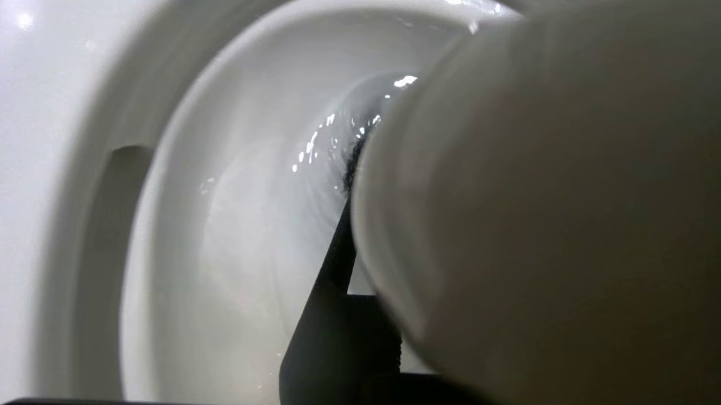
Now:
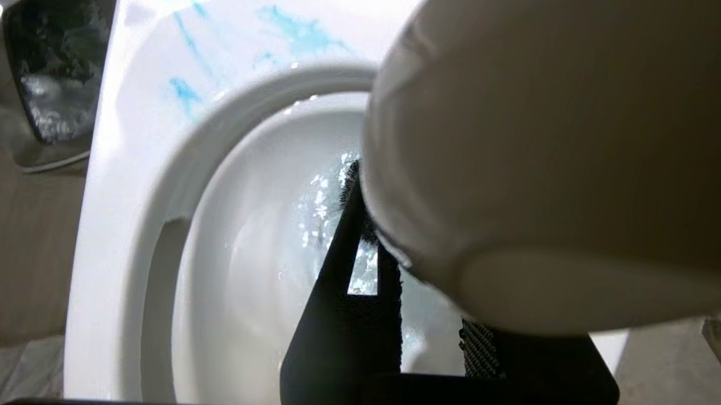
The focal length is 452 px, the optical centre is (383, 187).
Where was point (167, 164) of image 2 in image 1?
[116, 57]
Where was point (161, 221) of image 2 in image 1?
[106, 148]
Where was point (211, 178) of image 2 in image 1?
[188, 92]
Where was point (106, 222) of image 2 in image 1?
[14, 143]
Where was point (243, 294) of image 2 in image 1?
[225, 257]
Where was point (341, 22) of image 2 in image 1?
out of view
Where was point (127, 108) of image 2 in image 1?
out of view
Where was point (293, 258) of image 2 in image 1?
[293, 214]
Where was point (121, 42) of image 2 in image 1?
out of view
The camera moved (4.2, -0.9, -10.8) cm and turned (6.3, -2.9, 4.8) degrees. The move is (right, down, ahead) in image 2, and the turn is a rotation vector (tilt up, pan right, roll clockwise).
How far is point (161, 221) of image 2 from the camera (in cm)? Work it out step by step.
In image 1: (106, 148)
Lens distortion: small
Without the rotation = (106, 148) rotated by (-6.3, 2.9, -4.8) degrees = (137, 220)
Disparity in x = 137 - 161 = -24 px
Pixels from centre = 137 - 383 = -246 px
Depth = (focal length * move right - pixels from centre * move ahead) / disparity = (452 * 4.2 - (-246) * (-10.8)) / (-24) = (1898.4 - 2656.8) / (-24) = -758.4 / (-24) = 31.6 cm
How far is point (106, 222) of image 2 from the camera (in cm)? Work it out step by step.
In image 1: (14, 143)
Lens distortion: small
Without the rotation = (14, 143) rotated by (-6.3, 2.9, -4.8) degrees = (51, 222)
Disparity in x = 51 - 106 = -55 px
Pixels from centre = 51 - 383 = -332 px
Depth = (focal length * move right - pixels from centre * move ahead) / disparity = (452 * 4.2 - (-332) * (-10.8)) / (-55) = (1898.4 - 3585.6) / (-55) = -1687.2 / (-55) = 30.7 cm
